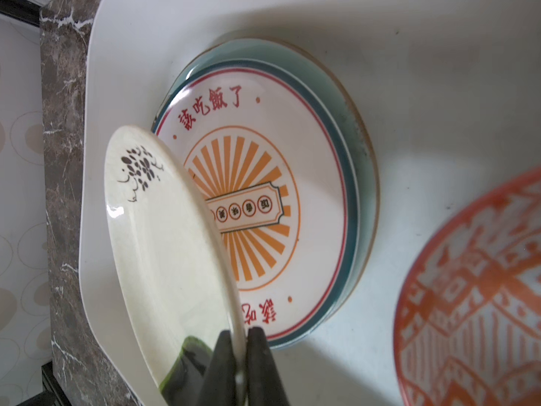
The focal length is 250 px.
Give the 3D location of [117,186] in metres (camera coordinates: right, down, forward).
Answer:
(-0.098, -0.010, 0.150)

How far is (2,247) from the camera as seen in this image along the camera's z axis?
450mm

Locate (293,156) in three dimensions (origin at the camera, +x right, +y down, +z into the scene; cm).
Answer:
(1.3, -2.5, 14.8)

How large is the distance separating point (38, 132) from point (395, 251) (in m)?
0.657

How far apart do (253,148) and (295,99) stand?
4.1cm

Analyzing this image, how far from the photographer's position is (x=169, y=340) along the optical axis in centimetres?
15.5

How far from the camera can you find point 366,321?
16.2 cm

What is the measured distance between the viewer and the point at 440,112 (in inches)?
5.25

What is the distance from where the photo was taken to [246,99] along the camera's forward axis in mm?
158

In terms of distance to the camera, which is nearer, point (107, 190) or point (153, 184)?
point (153, 184)

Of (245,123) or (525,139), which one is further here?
(245,123)

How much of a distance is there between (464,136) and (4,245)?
0.723 m

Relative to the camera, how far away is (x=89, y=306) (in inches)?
8.18

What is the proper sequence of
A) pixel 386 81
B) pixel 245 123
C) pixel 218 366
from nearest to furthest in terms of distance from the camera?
1. pixel 218 366
2. pixel 386 81
3. pixel 245 123

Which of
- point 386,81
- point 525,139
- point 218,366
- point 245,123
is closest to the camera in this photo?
point 218,366

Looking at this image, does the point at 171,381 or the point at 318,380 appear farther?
the point at 318,380

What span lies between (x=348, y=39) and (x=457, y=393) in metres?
0.163

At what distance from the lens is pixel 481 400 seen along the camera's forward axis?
0.097 m

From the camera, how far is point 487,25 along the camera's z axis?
0.406 feet

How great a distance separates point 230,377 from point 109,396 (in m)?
0.463

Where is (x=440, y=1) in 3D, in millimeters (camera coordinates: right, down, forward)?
(81, -92, 130)

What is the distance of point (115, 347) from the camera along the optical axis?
0.197 m

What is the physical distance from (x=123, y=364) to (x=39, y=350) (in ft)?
1.993
